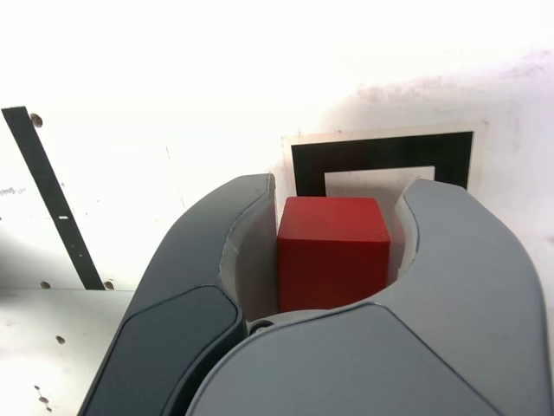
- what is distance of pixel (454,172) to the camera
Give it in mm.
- 188 millimeters
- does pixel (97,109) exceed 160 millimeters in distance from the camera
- Yes
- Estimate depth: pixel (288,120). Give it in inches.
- 7.6 inches
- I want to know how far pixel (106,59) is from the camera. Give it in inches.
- 7.7 inches
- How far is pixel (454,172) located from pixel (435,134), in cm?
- 2.5 centimeters
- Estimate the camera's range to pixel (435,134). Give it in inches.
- 7.1 inches
